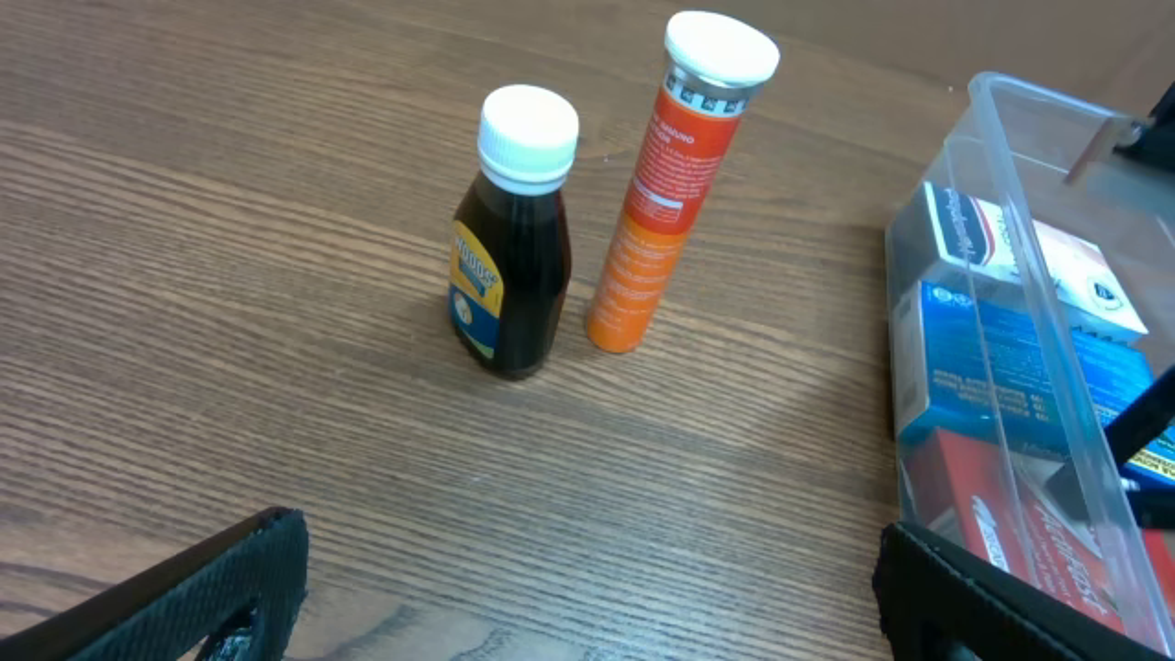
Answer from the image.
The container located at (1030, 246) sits 220 mm from the camera.
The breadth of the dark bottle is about 40 mm.
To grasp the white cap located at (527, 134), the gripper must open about 28 mm.
